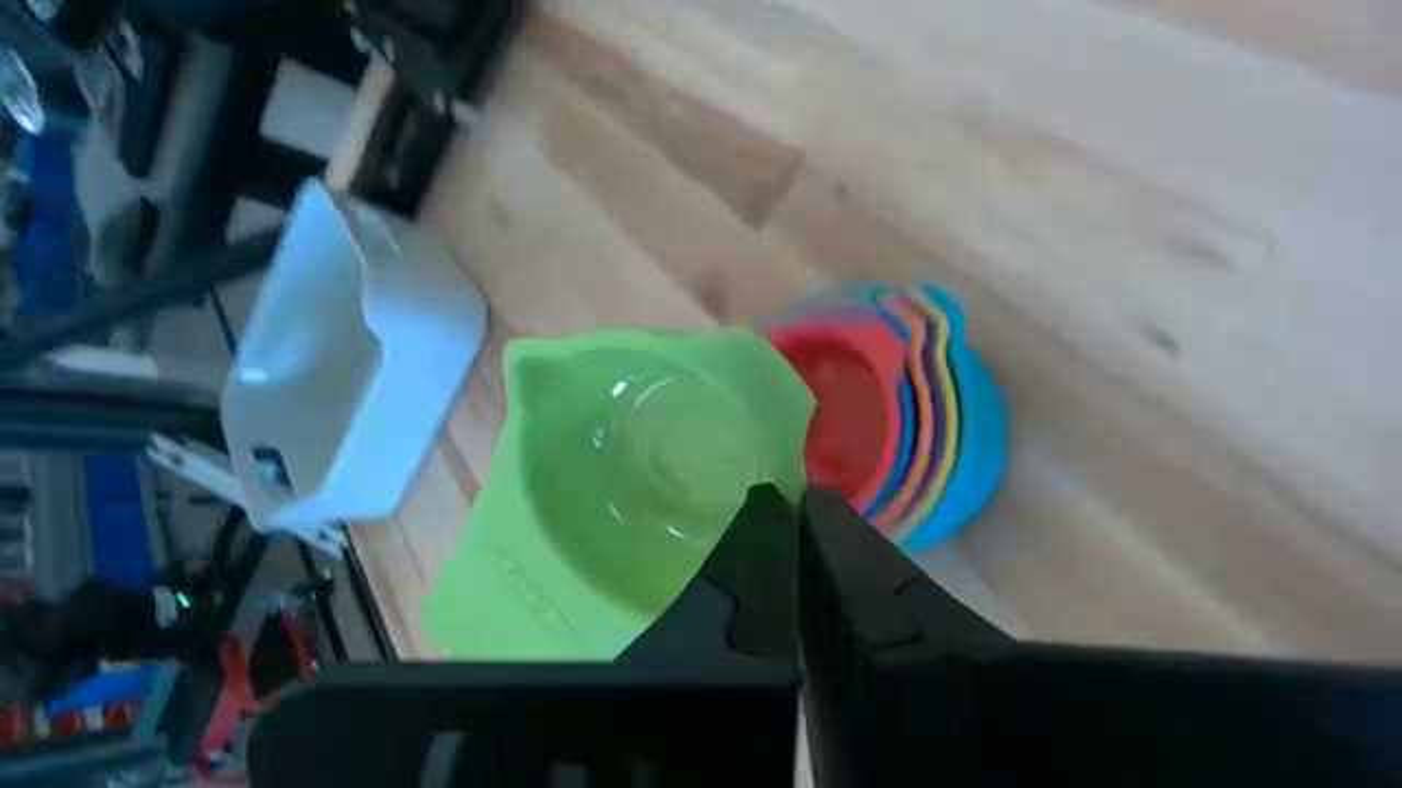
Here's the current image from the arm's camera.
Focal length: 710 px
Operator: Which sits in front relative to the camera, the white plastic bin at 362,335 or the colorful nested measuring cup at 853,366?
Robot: The colorful nested measuring cup
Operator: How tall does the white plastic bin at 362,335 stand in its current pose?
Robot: About 7.9 cm
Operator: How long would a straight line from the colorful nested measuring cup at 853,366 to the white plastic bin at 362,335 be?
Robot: About 43.3 cm
